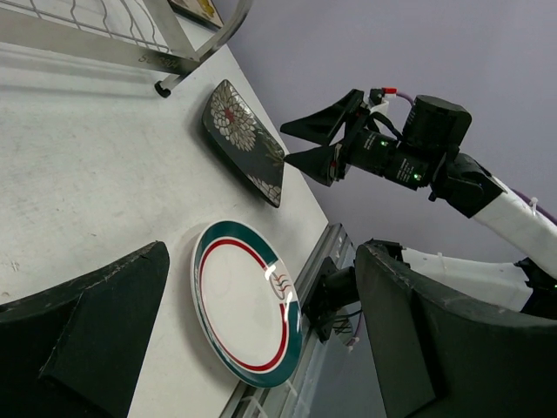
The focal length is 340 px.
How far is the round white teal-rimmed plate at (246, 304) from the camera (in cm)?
38.2
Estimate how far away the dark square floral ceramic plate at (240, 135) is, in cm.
58.8
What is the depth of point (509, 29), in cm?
64.9
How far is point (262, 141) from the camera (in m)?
0.661
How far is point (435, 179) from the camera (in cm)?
45.9
